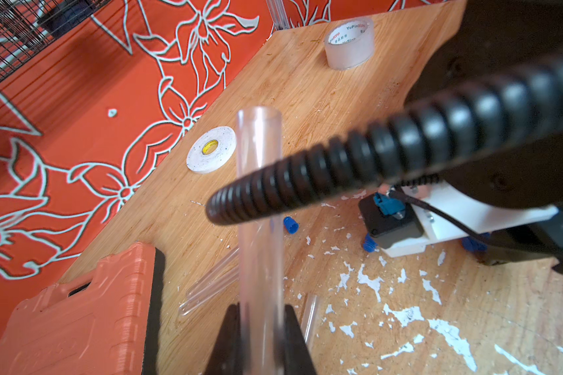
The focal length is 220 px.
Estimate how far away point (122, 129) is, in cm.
51.4
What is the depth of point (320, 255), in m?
0.269
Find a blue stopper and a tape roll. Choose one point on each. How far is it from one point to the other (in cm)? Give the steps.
Blue stopper: at (292, 226), depth ~ 29.8 cm
Tape roll: at (349, 42), depth ~ 42.0 cm
Gap across the image ~ 33.1 cm
Depth gap = 42.0 - 29.8 = 12.2 cm
Straight-line distance = sqrt(gap across the image**2 + depth gap**2) = sqrt(33.1**2 + 12.2**2) = 35.3 cm
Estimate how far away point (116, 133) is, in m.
0.506
